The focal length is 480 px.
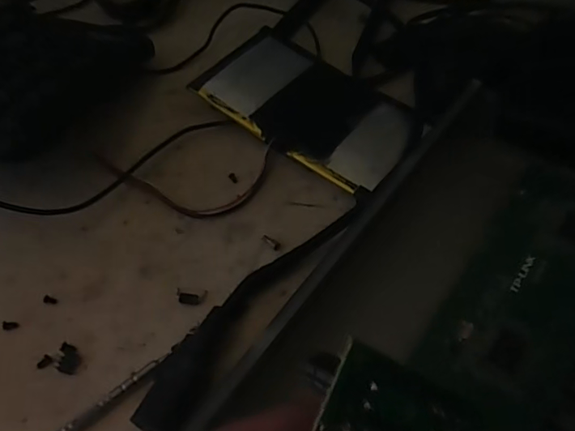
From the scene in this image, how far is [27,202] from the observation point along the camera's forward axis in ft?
0.815

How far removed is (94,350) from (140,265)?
1.92 inches

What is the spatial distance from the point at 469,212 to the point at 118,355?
0.201m

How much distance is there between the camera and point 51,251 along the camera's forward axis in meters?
0.266

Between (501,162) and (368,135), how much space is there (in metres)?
0.083

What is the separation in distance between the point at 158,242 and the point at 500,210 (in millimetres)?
194

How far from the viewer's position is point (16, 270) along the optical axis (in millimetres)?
258

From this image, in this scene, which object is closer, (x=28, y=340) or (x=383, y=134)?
(x=28, y=340)

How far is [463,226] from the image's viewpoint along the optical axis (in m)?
0.267

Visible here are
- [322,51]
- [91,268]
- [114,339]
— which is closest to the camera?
[114,339]

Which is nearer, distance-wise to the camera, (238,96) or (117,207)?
(117,207)

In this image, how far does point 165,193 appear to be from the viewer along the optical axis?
0.944 feet

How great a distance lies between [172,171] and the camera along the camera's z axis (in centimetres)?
29.7

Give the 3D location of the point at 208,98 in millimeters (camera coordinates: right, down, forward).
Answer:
(-51, -76, 315)

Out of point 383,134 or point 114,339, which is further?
point 383,134

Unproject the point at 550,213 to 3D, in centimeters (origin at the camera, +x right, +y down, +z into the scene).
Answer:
(14.9, -0.1, 27.3)

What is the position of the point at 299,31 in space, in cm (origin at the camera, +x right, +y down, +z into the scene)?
(0.9, -14.1, 37.0)

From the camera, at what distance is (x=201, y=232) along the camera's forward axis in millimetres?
276

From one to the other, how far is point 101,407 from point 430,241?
18.3 cm

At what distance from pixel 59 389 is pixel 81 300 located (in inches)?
1.78

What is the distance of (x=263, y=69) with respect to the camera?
32.8 centimetres

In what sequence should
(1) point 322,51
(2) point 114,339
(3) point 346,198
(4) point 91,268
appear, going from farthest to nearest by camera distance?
(1) point 322,51
(3) point 346,198
(4) point 91,268
(2) point 114,339

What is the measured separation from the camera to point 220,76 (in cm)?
32.1
